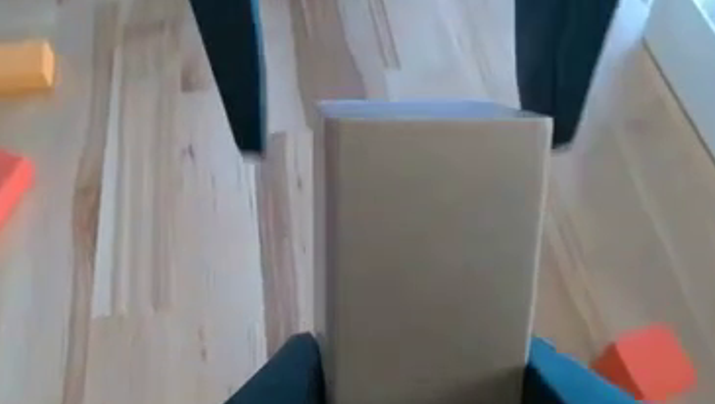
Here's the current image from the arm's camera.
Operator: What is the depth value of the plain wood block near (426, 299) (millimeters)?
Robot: about 85 millimeters
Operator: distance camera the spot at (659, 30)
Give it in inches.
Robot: about 17.1 inches
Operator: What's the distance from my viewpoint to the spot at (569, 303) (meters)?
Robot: about 0.331 meters
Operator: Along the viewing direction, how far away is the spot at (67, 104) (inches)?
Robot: about 15.8 inches
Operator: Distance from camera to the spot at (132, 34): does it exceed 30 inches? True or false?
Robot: false
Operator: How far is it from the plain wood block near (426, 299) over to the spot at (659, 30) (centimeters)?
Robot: about 41.9 centimeters
